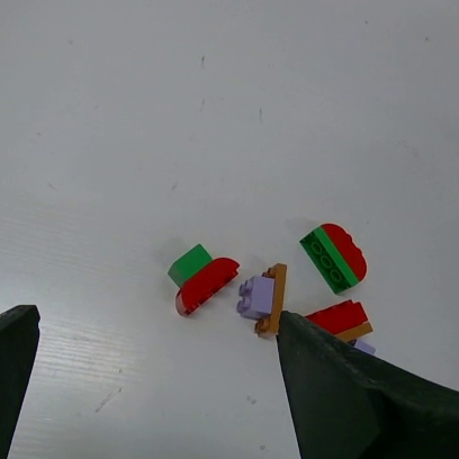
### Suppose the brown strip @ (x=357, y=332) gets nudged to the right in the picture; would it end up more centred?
No

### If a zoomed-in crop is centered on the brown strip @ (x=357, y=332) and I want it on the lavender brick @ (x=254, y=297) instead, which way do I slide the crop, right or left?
Left

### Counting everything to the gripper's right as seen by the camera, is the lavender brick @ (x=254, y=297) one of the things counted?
Yes

